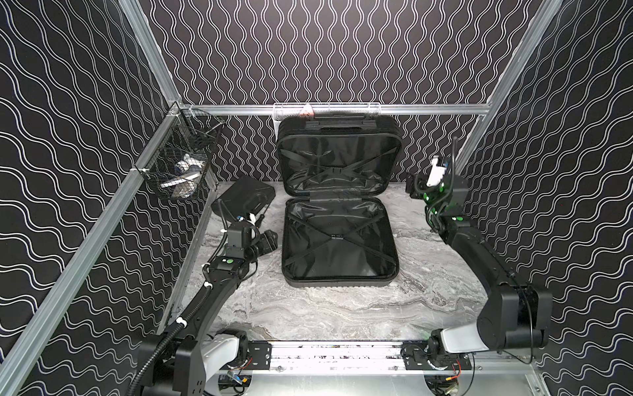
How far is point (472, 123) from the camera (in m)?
1.01
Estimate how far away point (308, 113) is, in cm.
89.3
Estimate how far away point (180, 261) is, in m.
0.99
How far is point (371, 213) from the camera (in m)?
1.05
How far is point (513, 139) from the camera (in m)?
0.85
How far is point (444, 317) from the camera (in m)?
0.83
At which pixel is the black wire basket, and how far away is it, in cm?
(175, 165), 85.5 cm
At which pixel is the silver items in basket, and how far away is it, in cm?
(185, 182), 74.9 cm
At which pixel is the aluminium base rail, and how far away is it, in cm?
(368, 357), 76.9 cm
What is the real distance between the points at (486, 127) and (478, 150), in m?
0.10
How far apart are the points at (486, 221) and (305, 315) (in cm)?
79.0
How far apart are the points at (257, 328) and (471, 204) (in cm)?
100.1
